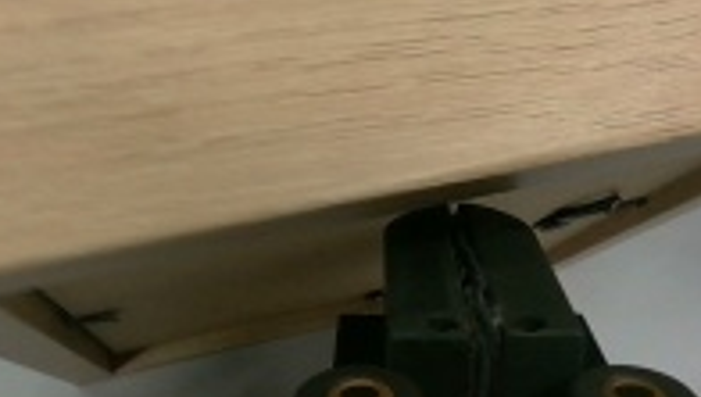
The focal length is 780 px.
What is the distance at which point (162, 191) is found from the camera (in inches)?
3.43

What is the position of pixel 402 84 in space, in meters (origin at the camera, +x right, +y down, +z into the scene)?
(0.006, -0.014, 0.095)

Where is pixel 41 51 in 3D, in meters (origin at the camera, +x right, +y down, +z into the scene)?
(-0.034, -0.016, 0.088)

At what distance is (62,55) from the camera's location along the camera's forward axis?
0.290 ft

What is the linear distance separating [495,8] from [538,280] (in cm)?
3.1

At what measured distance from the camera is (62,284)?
0.095m

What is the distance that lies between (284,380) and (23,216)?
10.6cm

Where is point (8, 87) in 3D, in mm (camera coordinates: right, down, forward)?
(-37, -12, 87)

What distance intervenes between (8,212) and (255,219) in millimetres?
26

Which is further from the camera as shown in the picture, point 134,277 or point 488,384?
point 134,277

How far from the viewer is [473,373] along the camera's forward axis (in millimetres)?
75

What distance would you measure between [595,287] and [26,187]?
0.155 m

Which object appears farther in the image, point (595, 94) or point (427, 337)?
point (595, 94)

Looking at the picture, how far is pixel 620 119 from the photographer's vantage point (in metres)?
0.098

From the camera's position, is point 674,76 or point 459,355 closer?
point 459,355

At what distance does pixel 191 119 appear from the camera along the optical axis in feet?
0.293

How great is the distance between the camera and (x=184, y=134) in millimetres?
89

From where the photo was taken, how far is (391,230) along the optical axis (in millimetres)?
93

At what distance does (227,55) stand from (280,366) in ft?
0.347

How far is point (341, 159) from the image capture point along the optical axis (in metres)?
0.091

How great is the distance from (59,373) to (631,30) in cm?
12.4
